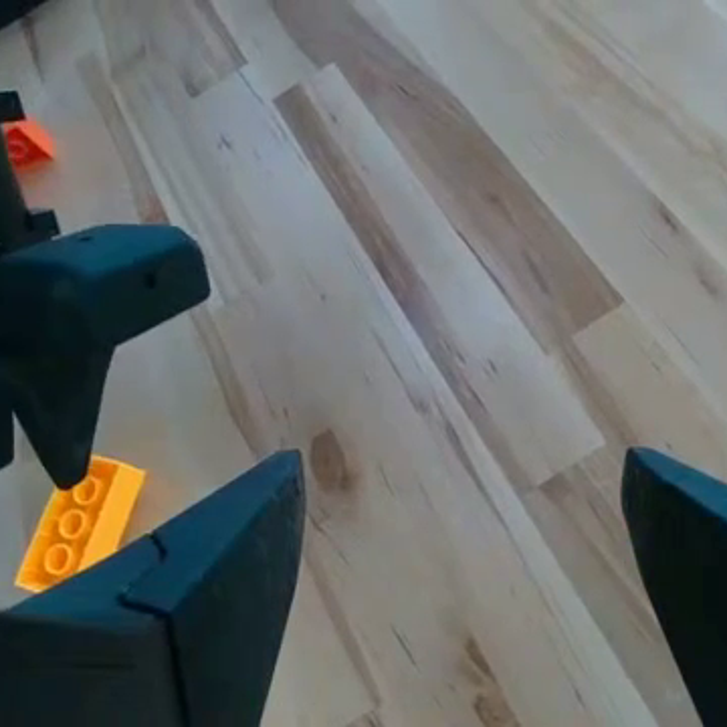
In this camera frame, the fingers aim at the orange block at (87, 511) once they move down.
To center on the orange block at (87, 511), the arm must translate left.
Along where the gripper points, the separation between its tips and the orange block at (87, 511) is 0.16 metres.
